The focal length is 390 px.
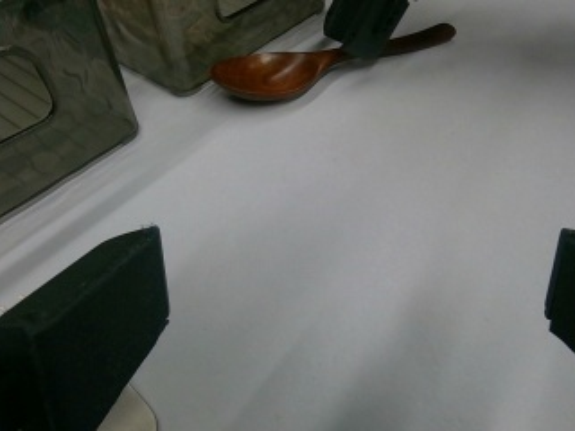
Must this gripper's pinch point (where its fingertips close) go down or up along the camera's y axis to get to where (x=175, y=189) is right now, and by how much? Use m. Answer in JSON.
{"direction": "up", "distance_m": 0.020}

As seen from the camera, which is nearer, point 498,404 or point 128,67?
point 498,404

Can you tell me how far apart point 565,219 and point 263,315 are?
5.96 inches

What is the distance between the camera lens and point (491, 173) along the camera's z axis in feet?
0.647

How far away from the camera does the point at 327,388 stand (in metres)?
0.135

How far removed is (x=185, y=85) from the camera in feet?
0.741

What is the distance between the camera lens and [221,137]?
0.212 meters

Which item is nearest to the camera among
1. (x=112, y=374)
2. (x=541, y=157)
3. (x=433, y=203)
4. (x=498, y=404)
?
(x=112, y=374)

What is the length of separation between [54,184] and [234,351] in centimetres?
11.7

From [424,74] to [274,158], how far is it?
0.126m

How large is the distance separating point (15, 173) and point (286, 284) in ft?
0.398

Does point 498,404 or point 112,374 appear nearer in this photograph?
point 112,374

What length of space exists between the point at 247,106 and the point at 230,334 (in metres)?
0.134

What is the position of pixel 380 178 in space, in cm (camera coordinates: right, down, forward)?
(4.7, -1.9, 19.5)

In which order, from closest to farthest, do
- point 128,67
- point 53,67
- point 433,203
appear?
1. point 53,67
2. point 433,203
3. point 128,67

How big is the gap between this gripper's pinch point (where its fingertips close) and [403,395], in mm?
63

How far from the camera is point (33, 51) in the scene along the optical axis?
0.500ft

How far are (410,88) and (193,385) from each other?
0.673 feet

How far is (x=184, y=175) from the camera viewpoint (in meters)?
0.195

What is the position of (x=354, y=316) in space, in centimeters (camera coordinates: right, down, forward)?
(2.6, 4.0, 15.0)

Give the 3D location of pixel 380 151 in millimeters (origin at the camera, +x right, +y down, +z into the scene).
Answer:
(50, -34, 206)

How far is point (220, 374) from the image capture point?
0.139m

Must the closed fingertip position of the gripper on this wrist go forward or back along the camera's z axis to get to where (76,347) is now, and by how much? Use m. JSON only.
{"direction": "back", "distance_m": 0.052}

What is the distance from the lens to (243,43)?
0.243m

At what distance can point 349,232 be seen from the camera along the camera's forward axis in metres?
0.175

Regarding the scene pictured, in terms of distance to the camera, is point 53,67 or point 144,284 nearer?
point 144,284

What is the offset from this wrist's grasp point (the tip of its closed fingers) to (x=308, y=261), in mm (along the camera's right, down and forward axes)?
(-11, 12, 54)
